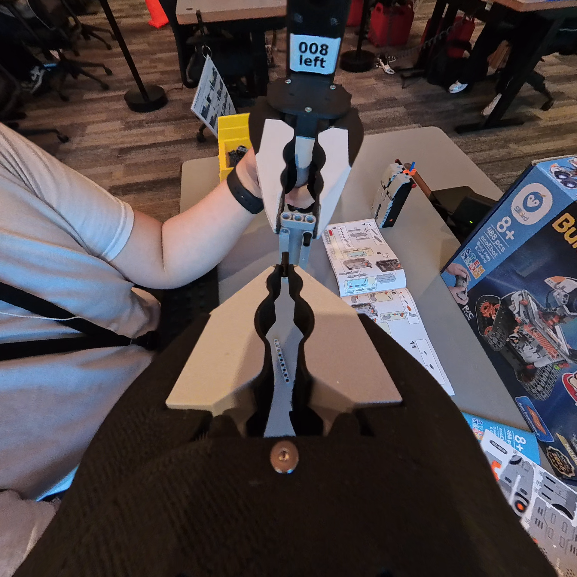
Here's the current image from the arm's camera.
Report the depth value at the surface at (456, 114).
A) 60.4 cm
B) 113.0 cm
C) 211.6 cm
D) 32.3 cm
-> C
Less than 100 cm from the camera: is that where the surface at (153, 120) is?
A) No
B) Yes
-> A
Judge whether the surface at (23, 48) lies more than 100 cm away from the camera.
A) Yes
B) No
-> A
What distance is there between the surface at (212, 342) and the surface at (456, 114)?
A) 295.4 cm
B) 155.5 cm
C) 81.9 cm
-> A
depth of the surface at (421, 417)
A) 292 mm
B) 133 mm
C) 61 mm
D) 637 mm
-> C
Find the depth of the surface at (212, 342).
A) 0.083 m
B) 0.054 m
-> A
